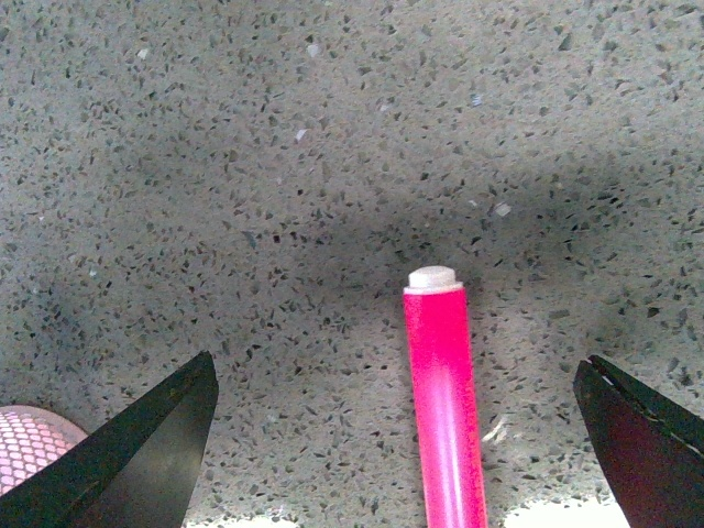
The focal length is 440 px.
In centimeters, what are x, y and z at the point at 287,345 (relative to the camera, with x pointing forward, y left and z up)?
(12.7, 1.9, -2.2)

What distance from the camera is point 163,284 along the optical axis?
0.134 metres

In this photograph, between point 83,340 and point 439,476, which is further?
point 83,340

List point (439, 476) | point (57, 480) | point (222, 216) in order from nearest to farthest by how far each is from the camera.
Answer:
point (57, 480)
point (439, 476)
point (222, 216)

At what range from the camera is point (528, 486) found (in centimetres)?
11.4

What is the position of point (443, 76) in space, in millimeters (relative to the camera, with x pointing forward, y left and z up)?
(115, -24, 51)

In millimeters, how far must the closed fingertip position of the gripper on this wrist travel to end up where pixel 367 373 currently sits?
23

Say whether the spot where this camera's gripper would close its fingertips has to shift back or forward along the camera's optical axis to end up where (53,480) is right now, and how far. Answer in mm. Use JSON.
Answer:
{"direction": "back", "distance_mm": 39}

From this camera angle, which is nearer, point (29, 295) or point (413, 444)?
point (413, 444)

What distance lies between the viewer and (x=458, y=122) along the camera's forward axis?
11.5 cm

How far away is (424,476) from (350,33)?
0.120 metres

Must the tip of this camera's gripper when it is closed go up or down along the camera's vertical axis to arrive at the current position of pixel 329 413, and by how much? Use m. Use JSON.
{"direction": "down", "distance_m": 0.018}

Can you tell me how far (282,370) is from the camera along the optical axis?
127 mm

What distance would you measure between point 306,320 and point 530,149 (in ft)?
0.248

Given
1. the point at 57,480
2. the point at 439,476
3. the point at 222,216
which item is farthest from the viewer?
the point at 222,216

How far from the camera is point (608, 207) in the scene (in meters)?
0.108

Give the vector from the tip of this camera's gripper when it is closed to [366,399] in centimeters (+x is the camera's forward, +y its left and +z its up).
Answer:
(2.2, 0.4, -1.4)

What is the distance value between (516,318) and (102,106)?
139mm

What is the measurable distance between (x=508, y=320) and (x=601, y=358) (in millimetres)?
23

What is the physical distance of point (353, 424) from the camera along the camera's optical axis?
0.405ft

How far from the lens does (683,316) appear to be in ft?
0.346

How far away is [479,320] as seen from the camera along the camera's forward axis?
0.115 meters

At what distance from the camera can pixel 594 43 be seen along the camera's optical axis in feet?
0.352

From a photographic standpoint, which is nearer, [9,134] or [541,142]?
[541,142]

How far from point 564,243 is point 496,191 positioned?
22mm

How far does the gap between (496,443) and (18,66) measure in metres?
0.188

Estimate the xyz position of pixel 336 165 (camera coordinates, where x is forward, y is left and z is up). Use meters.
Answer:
(0.122, 0.005, 0.029)
